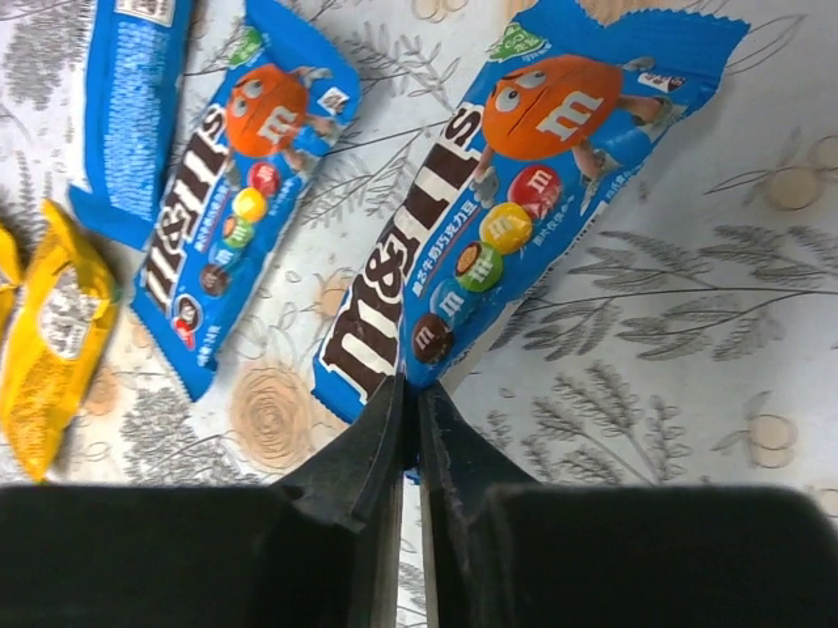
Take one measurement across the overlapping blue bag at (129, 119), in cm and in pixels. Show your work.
Actual size ~ 3.6 cm
Endpoints: (84, 112), (173, 126)
Size in pixels = sqrt((173 - 84)**2 + (126 - 112)**2) = 90 px
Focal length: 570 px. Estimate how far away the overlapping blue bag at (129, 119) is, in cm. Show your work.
Depth = focal length * actual size / size in pixels = 570 * 3.6 / 90 = 22.8 cm
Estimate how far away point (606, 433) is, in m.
0.158
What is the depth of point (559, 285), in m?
0.162
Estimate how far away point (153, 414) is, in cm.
24.5
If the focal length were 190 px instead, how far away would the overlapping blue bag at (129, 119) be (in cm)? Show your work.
Depth = focal length * actual size / size in pixels = 190 * 3.6 / 90 = 7.6 cm
